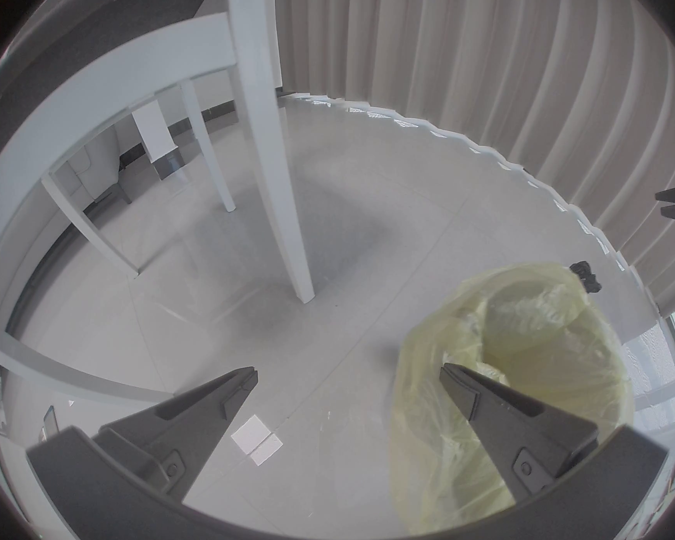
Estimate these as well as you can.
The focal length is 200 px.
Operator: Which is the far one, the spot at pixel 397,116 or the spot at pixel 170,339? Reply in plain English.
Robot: The spot at pixel 397,116 is the more distant one.
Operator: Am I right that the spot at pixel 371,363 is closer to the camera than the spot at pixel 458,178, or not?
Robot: Yes.
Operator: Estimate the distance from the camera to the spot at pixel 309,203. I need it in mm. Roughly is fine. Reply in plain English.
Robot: Its depth is about 536 millimetres.
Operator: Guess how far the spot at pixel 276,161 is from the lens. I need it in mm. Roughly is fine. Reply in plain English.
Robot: 152 millimetres or so.
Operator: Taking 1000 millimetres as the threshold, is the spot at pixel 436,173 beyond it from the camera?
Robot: No.
